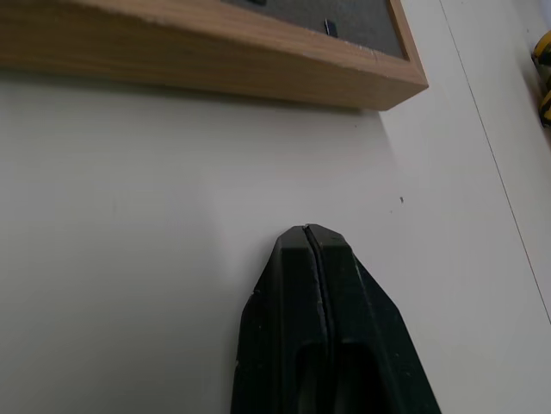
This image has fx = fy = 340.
Quick sanity check: point 207,189 more than 2 in out from the camera?
(A) No (B) Yes
B
Find the depth of point 177,65.
(A) 15.5 in (B) 34.1 in (C) 7.1 in (D) 3.2 in
D
Say how much deeper point 309,21 sits than point 145,178. I need it in inches.
0.9 in
Is point 525,51 located more distant from the camera compared to point 201,271?
(A) No (B) Yes
B
Is point 376,43 more than 8 in from where the picture was taken?
(A) No (B) Yes
A
